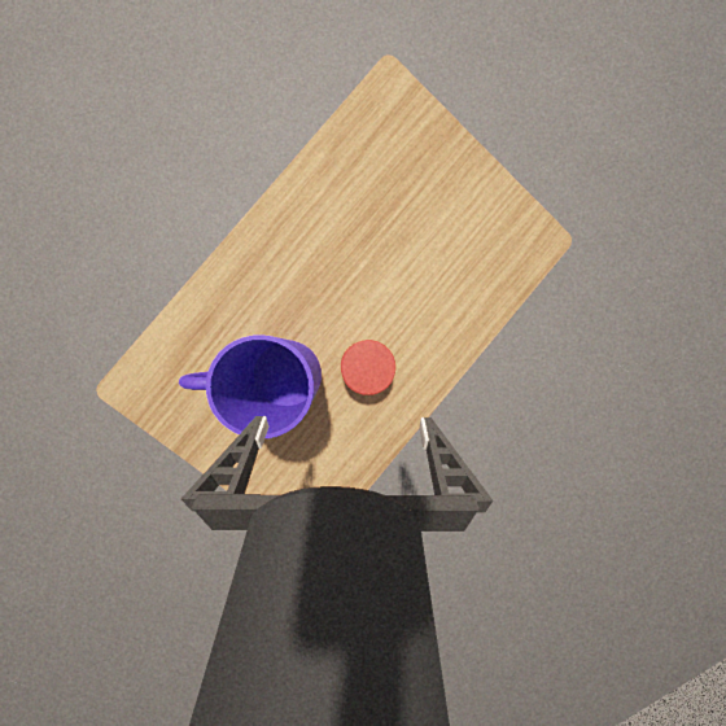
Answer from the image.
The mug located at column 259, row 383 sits 0.284 metres from the camera.
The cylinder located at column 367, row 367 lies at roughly 0.267 metres from the camera.
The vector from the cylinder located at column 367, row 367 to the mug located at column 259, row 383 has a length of 0.115 metres.
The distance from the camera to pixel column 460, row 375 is 0.308 metres.
